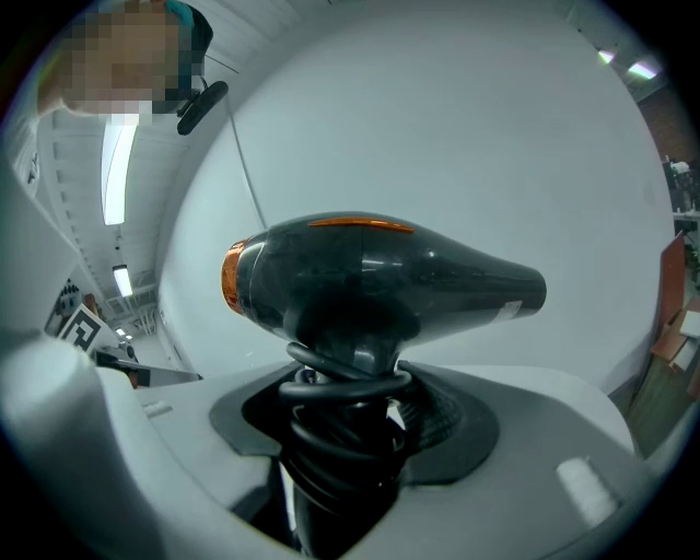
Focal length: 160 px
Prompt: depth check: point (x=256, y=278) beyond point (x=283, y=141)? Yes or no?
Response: no

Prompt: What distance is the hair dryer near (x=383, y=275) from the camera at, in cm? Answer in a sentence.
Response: The hair dryer near (x=383, y=275) sits about 7.2 cm away.

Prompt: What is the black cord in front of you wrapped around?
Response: The hair dryer's handle.

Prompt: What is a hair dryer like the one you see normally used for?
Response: It blows warm air to dry wet hair.

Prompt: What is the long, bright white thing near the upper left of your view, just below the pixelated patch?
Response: It is a ceiling light that is switched on.

